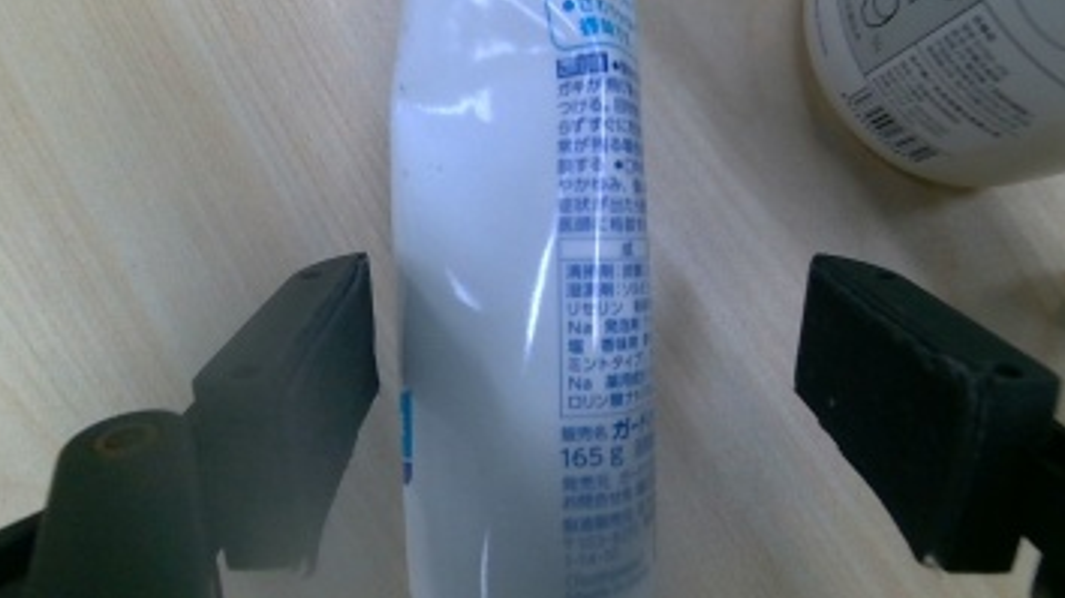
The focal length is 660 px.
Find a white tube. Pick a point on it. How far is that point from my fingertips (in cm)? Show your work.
Where the fingertips would meet: at (580, 295), depth ≈ 11.2 cm
White tube: at (518, 163), depth ≈ 9.1 cm
Forward = object depth − fingertip depth = 9.1 − 11.2 = -2.1 cm
Right of the fingertips ≈ -1.0 cm
Down from the fingertips ≈ -2.0 cm
Distance = √(forward² + right² + down²) = √((-2.1)² + (-1.0)² + (-2.0)²) = 3.1 cm
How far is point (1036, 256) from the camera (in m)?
0.140
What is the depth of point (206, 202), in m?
0.128
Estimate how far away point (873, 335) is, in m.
0.079
